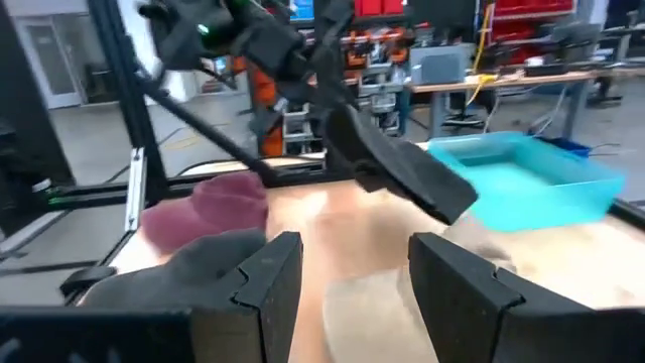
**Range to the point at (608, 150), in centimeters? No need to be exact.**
285 centimeters.

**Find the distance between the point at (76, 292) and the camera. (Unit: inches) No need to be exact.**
16 inches.

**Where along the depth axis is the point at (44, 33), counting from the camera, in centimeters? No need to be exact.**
383 centimeters.

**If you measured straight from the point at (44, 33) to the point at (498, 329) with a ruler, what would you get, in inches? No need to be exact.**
210 inches.

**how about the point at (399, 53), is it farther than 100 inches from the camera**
No.

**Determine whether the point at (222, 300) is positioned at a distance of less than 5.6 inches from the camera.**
Yes.

